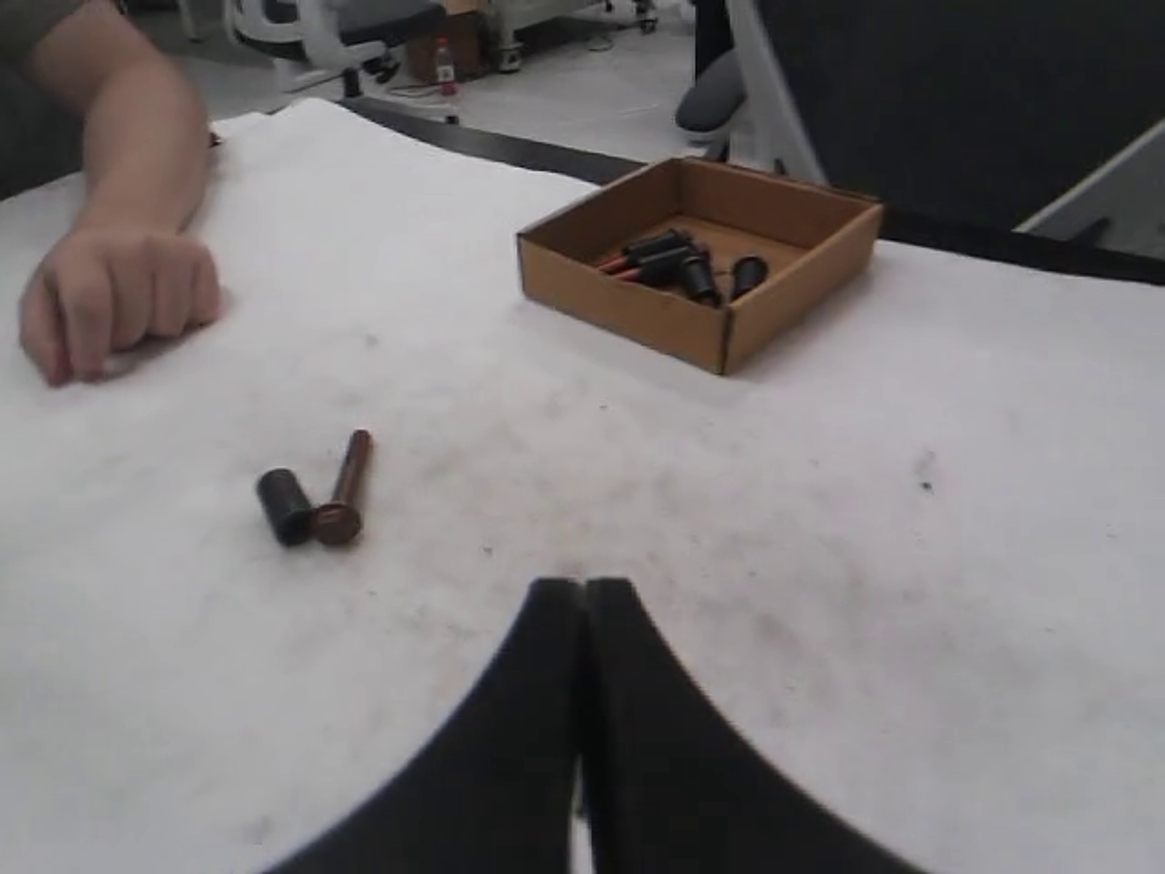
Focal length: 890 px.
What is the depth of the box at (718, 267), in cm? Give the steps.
Actual size ~ 17.5 cm
Endpoints: (539, 222), (830, 295)
Size in the image = sqrt((830 - 539)**2 + (295 - 222)**2) = 300 px
Distance from the camera = focal length * actual size / size in the image = 890 * 17.5 / 300 = 51.9 cm
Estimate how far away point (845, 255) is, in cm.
51.1
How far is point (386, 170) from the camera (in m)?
0.719
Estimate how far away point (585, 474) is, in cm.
40.2
